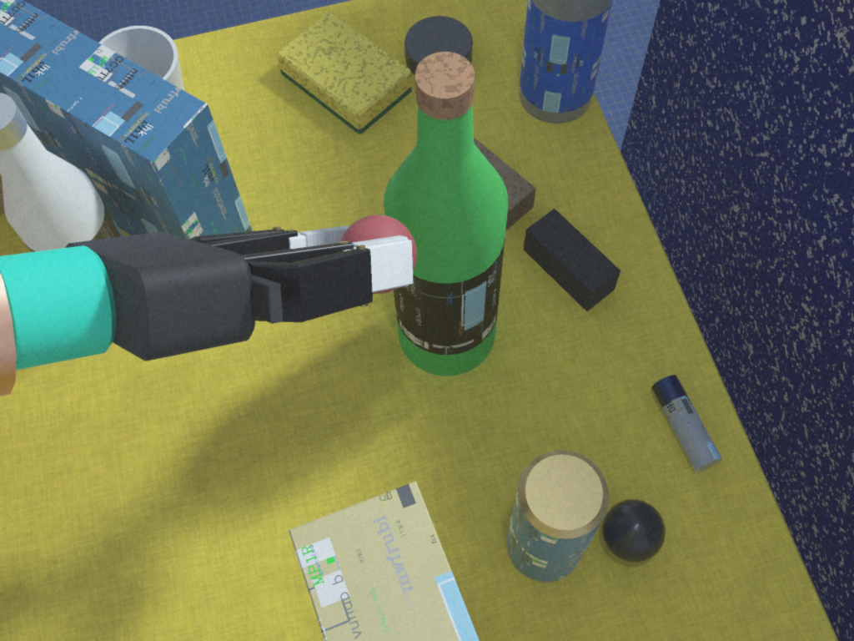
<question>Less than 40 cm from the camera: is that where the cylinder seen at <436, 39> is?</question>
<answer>No.</answer>
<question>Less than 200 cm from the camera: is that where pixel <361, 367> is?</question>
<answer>Yes.</answer>
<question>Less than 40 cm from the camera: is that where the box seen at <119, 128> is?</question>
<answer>No.</answer>
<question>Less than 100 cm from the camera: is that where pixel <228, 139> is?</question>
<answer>Yes.</answer>
